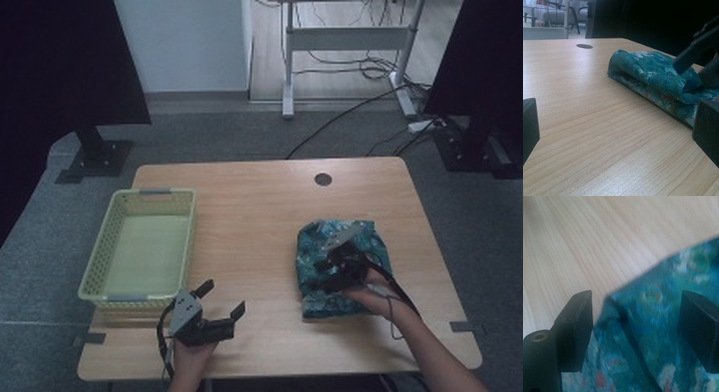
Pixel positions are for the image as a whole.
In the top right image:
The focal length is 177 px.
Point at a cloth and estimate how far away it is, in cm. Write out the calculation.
Pixel: (654, 77)
Endpoints: (666, 112), (685, 72)
Size in pixels = √((685 - 666)² + (112 - 72)²) = 44 px
Actual size ≈ 6.5 cm
Distance from the camera = focal length × actual size / size in pixels = 177 × 6.5 / 44 = 26.1 cm
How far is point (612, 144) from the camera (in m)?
0.183
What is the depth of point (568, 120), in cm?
20.8
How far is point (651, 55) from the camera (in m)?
0.297
